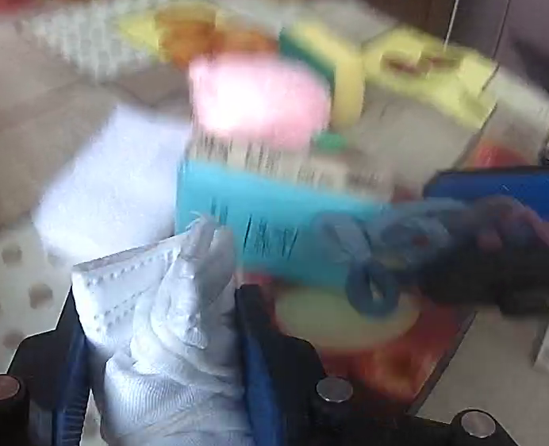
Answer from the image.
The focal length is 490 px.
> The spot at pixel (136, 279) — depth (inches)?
3.9in.
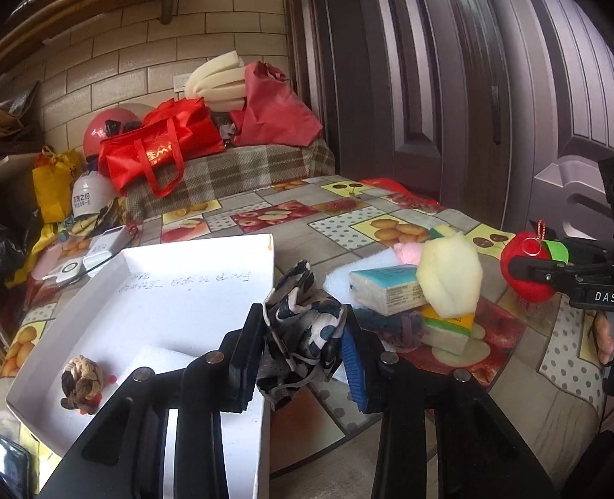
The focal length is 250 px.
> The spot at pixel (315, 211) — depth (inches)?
19.7in.
